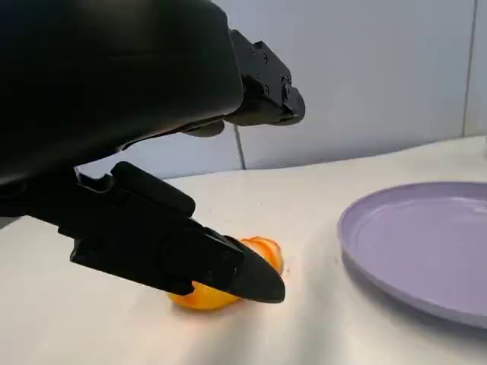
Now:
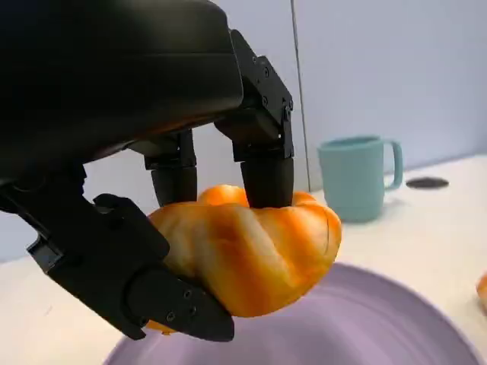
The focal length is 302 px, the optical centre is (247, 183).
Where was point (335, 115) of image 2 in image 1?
out of view
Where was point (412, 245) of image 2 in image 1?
out of view
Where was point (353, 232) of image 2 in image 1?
out of view
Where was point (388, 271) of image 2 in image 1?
out of view
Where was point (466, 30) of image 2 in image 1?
out of view
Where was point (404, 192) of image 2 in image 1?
out of view
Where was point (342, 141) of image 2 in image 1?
out of view
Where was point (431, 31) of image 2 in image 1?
out of view
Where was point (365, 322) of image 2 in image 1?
out of view
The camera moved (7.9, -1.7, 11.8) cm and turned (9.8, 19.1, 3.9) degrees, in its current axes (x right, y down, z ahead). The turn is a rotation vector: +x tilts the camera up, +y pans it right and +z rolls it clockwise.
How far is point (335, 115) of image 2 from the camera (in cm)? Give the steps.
Match in image 1: out of view, so can't triangulate
Depth by eye ≈ 48.2 cm
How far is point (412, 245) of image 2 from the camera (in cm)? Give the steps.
Match in image 1: out of view, so can't triangulate
Depth by eye ≈ 29.8 cm
